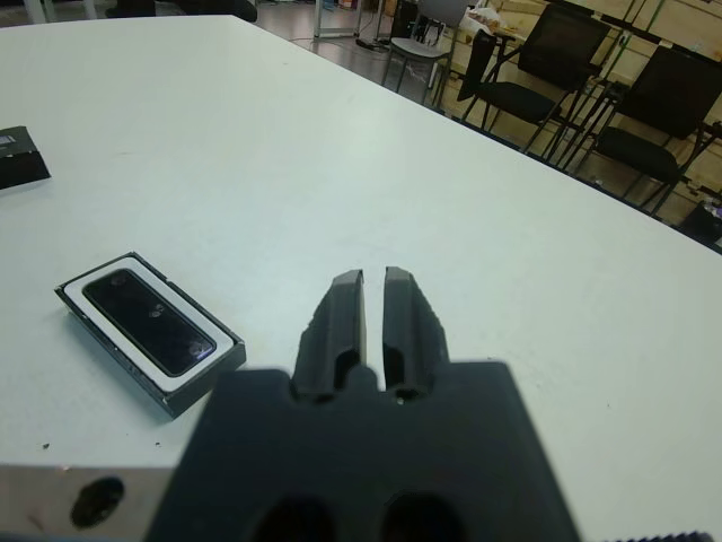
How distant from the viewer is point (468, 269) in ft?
1.056

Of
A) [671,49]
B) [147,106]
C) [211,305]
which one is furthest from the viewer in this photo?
[671,49]

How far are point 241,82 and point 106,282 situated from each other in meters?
0.459

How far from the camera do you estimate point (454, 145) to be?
0.524 m

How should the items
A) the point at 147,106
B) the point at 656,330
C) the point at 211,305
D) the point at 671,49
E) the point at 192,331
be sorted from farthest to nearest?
the point at 671,49 > the point at 147,106 > the point at 656,330 > the point at 211,305 > the point at 192,331

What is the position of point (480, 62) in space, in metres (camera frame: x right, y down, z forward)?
(0.701, -1.476, 2.167)

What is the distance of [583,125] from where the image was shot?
2188 mm

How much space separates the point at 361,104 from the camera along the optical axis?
56.8 centimetres

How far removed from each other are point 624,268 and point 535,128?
2.539 metres

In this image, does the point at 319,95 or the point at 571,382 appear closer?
the point at 571,382

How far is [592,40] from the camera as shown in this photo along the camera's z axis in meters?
2.121

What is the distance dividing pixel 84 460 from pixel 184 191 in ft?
0.773

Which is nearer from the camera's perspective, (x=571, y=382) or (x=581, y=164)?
(x=571, y=382)

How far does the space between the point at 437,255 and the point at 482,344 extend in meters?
0.103

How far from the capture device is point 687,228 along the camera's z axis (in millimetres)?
2045

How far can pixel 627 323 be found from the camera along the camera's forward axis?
31.8 centimetres

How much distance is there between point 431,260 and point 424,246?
20 millimetres

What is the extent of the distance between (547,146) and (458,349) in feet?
8.988

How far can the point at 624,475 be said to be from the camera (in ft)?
0.695

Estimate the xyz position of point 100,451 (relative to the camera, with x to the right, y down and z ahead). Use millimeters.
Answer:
(-134, 80, 163)

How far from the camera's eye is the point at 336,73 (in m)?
0.652

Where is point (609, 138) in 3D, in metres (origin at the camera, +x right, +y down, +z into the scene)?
(1.386, -0.884, 1.937)

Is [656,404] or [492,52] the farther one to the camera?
[492,52]
